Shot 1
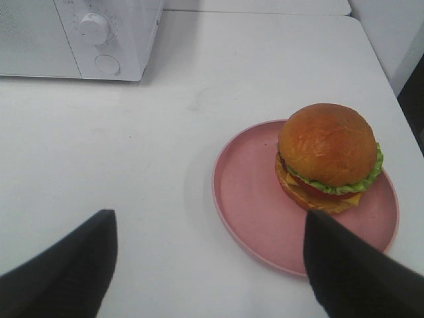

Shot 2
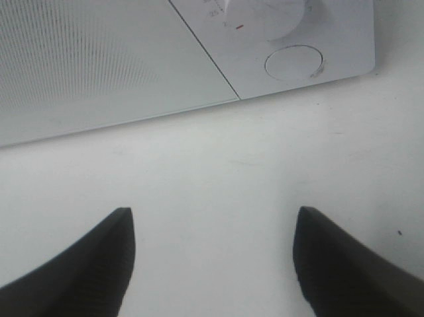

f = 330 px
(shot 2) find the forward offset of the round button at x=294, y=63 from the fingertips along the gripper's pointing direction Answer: 11.3 cm in the pointing direction.
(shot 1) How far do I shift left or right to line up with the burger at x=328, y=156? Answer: Maybe 12.1 cm right.
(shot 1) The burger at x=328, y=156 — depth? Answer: The depth is 33.4 cm.
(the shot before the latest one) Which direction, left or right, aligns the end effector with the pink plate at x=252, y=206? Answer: I'm going with right.
